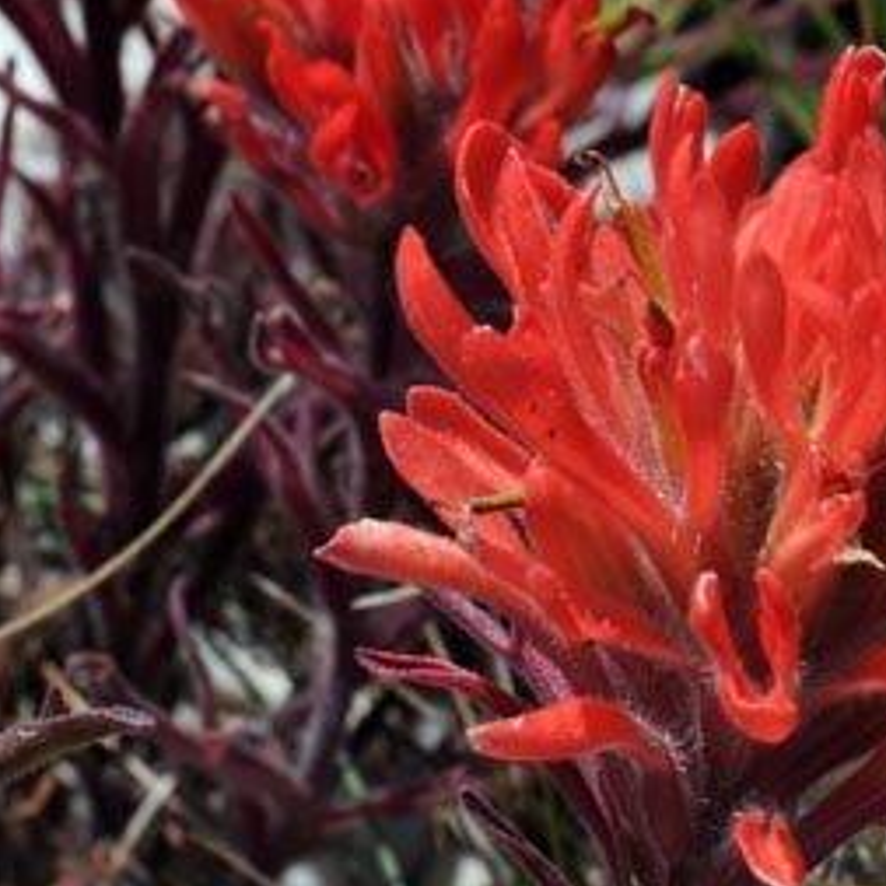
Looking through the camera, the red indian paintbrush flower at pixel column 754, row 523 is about three hundred seventeen millimetres away.
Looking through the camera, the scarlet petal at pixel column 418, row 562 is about three hundred twenty-three millimetres away.
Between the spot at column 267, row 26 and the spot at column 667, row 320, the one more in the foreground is the spot at column 667, row 320.
